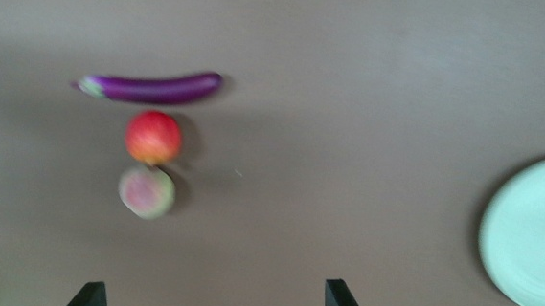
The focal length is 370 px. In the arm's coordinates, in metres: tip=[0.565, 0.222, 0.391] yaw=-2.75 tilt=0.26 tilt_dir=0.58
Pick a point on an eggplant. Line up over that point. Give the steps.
Eggplant: at (184, 89)
Going straight down, the gripper lands at: (298, 149)
Gap right in the image ≈ -0.161 m
Gap up in the image ≈ 0.089 m
Image right, in the arm's axes = (cos(yaw), sin(yaw)) = (cos(-2.75), sin(-2.75)) = (-0.924, -0.382)
Image up, in the arm's axes = (-sin(yaw), cos(yaw)) = (0.382, -0.924)
Move = gap right · image right + gap up · image up = -0.161 · (-0.924, -0.382) + 0.089 · (0.382, -0.924) = (0.183, -0.021) m
Target = tip + move = (0.565, 0.222) + (0.183, -0.021) = (0.748, 0.201) m
Length of the move = √(0.183² + (-0.021)²) = 0.184 m
Already lined up (within 0.02 m)? 0.184 ≥ 0.02, so no
